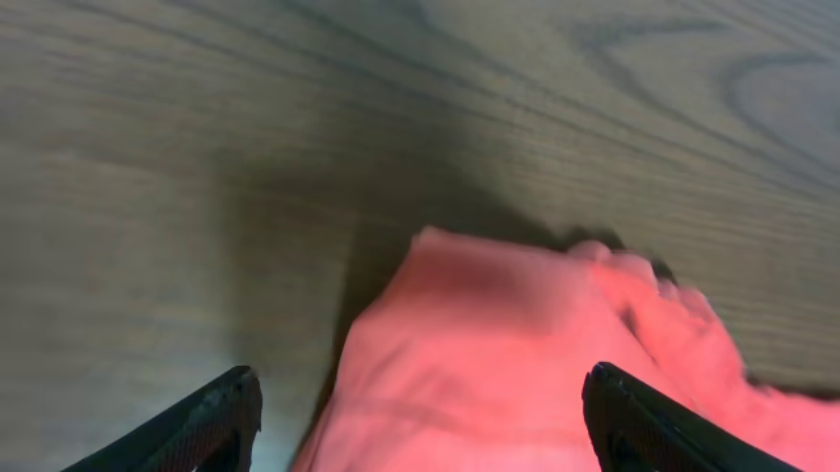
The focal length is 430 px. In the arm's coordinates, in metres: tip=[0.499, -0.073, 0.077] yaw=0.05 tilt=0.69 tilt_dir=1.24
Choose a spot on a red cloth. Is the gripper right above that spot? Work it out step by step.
Red cloth: at (491, 325)
Where the gripper would land: (363, 355)
Offset right in the image ≈ 0.051 m
Offset up in the image ≈ 0.011 m
Image right, in the arm's axes = (cos(yaw), sin(yaw)) = (cos(0.05), sin(0.05)) = (0.999, 0.050)
Image up, in the arm's axes = (-sin(yaw), cos(yaw)) = (-0.050, 0.999)
Move = offset right · image right + offset up · image up = 0.051 · (0.999, 0.050) + 0.011 · (-0.050, 0.999) = (0.050, 0.014) m
Target = tip + move = (0.499, -0.073) + (0.050, 0.014) = (0.549, -0.059) m
Distance to move = √(0.050² + 0.014²) = 0.052 m
Lined up (within 0.02 m)? 0.052 ≥ 0.02, so no
